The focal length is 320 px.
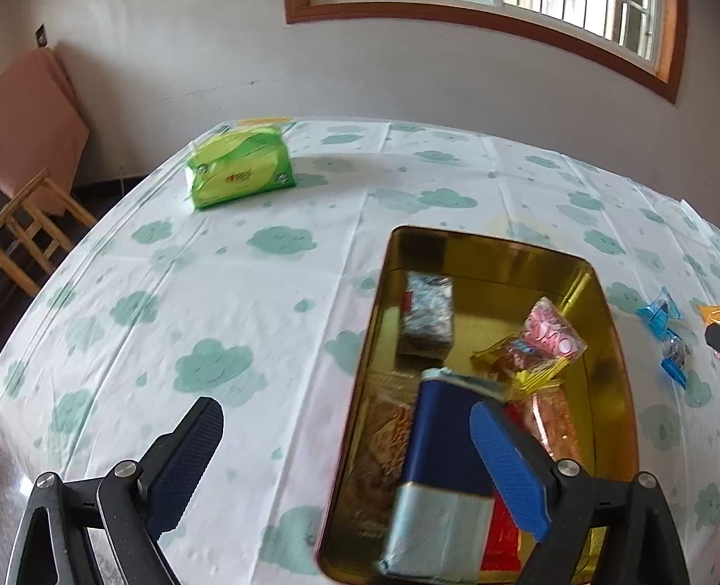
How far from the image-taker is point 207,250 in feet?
1.018

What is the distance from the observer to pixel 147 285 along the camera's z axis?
28.1cm

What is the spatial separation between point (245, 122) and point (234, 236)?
430 mm

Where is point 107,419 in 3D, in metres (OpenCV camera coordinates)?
(-0.203, 0.099, 0.185)

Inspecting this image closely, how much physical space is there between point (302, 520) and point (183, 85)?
5.514 ft

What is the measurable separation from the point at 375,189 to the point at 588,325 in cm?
27.6

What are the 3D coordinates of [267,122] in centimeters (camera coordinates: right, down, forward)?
(-18.5, -35.1, 57.8)

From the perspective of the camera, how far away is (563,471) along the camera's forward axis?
0.063m

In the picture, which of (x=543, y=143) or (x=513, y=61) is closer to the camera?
(x=513, y=61)

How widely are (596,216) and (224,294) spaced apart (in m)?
0.477

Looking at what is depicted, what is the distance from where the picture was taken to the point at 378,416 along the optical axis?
17.6 cm

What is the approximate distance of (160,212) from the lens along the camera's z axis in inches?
14.64

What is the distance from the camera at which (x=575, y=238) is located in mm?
320

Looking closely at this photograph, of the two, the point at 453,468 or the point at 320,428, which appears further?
the point at 320,428

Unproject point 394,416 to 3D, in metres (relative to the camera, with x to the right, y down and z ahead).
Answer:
(0.020, 0.071, 0.175)

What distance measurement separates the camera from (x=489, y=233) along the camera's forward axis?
31.9 centimetres

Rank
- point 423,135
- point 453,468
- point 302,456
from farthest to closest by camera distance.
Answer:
1. point 423,135
2. point 302,456
3. point 453,468

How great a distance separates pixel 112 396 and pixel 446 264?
0.305m

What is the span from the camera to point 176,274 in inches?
11.37

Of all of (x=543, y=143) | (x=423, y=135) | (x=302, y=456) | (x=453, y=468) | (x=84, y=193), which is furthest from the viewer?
(x=84, y=193)

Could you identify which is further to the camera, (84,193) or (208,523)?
(84,193)

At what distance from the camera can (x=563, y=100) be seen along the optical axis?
85.6 centimetres

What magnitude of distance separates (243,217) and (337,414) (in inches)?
9.87
